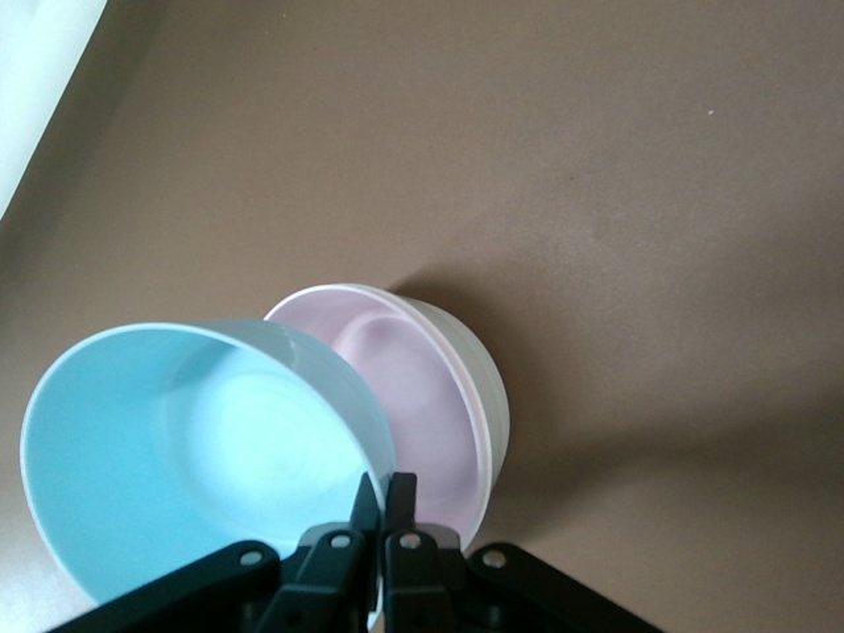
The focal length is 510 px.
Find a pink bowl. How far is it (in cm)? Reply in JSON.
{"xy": [416, 383], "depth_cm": 23.4}
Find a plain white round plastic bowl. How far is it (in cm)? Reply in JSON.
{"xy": [483, 383], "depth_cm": 19.4}
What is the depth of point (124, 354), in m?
0.160
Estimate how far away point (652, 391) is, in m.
0.187
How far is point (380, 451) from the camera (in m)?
0.147
